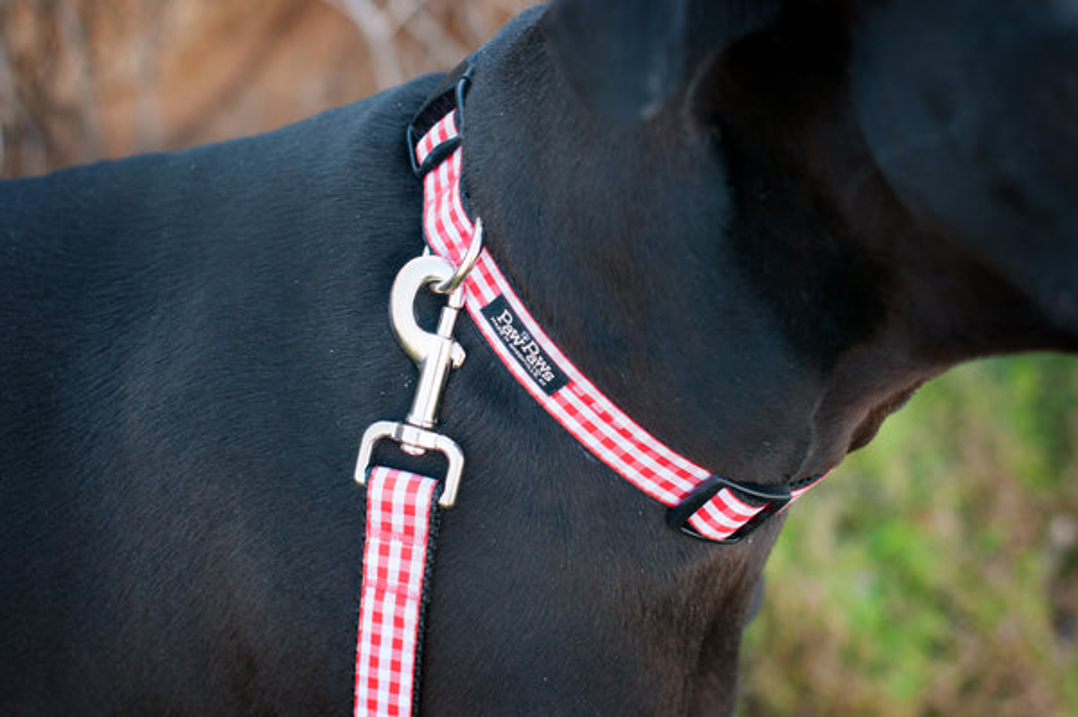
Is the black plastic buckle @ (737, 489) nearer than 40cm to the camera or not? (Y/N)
N
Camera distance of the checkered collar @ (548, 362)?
Approximately 51.3cm.
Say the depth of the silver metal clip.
Approximately 50.9cm.
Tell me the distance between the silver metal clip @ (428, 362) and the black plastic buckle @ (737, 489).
Approximately 11.2cm.
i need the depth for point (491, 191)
It's about 52.4cm away.
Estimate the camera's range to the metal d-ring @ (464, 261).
It's roughly 51.0cm from the lens.
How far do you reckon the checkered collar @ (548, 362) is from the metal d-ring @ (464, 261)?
I get 4.3cm.
